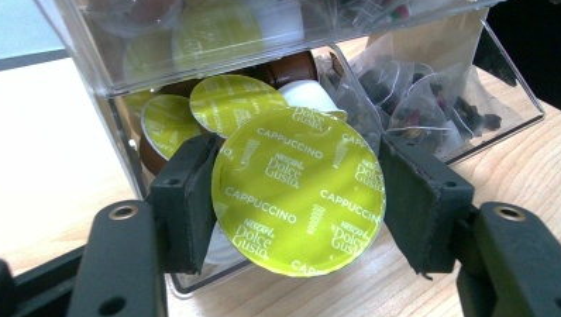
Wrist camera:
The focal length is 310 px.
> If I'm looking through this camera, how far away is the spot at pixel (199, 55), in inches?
The camera is 5.7 in from the spot at pixel (199, 55).
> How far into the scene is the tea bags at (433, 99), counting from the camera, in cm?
19.4 cm.
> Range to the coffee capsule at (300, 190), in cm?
Estimated at 8.3 cm.
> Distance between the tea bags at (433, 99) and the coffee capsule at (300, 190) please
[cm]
It comes to 15.1 cm.
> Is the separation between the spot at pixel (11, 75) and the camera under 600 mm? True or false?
True
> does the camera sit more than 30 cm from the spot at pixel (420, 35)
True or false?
False
